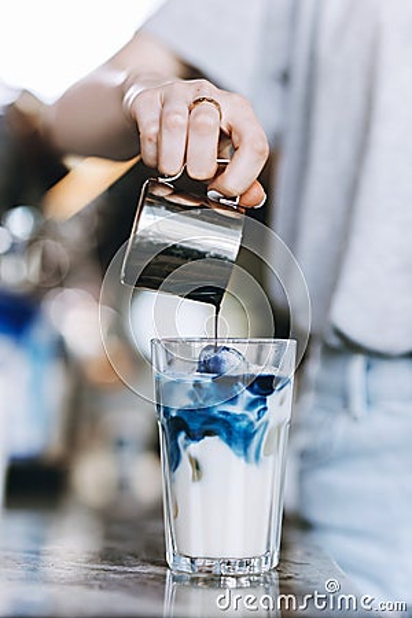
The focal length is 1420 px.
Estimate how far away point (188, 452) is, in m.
0.854
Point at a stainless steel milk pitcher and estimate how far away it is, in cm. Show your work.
Pixel: (183, 239)
Opposite edges: (179, 294), (187, 176)
Apparent size = sqrt((187 - 179)**2 + (294 - 176)**2) = 118 px
Real size ~ 7.1 cm
Depth = focal length * real size / apparent size = 1420 * 7.1 / 118 = 85.4 cm
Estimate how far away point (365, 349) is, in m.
1.149
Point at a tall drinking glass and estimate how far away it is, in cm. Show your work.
Pixel: (224, 449)
Opposite edges: (221, 573), (224, 339)
Apparent size = sqrt((224 - 221)**2 + (573 - 339)**2) = 234 px
Real size ~ 14.0 cm
Depth = focal length * real size / apparent size = 1420 * 14.0 / 234 = 85.0 cm
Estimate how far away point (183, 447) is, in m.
0.855
